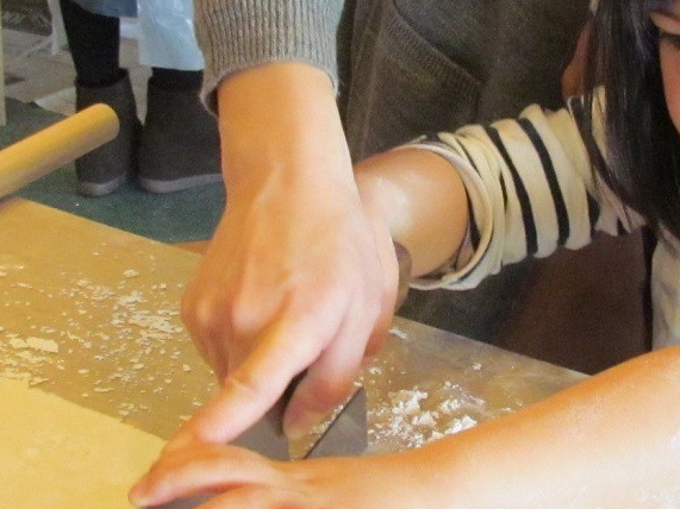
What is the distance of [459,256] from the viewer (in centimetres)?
102

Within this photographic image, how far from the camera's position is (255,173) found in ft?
2.44

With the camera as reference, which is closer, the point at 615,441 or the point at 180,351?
the point at 615,441

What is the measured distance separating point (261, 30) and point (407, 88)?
1.08 feet

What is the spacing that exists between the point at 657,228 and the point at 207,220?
1666 millimetres

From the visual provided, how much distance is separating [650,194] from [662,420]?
297 mm

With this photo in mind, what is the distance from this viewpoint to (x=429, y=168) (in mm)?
992

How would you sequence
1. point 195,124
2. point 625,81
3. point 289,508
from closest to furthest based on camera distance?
point 289,508
point 625,81
point 195,124

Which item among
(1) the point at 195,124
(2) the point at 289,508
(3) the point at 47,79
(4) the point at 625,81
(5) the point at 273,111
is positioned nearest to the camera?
(2) the point at 289,508

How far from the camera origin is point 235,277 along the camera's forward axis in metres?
0.71

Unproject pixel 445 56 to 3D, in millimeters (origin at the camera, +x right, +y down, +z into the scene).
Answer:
(83, -155, 1068)

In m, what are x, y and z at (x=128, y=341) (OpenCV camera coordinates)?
(-0.14, 0.06, 0.95)

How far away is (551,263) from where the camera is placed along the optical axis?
1.15 m

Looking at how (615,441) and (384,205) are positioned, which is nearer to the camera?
(615,441)

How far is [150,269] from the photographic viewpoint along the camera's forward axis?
1.03 metres

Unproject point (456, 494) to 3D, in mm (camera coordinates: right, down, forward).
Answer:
(56, 116, 658)

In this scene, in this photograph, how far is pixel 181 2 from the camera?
2.51 m

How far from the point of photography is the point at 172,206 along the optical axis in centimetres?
264

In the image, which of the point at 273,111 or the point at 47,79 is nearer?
the point at 273,111

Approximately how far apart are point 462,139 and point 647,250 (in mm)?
186

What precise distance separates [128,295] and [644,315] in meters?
0.42

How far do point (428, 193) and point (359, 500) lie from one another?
15.2 inches

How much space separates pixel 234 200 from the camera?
752 millimetres
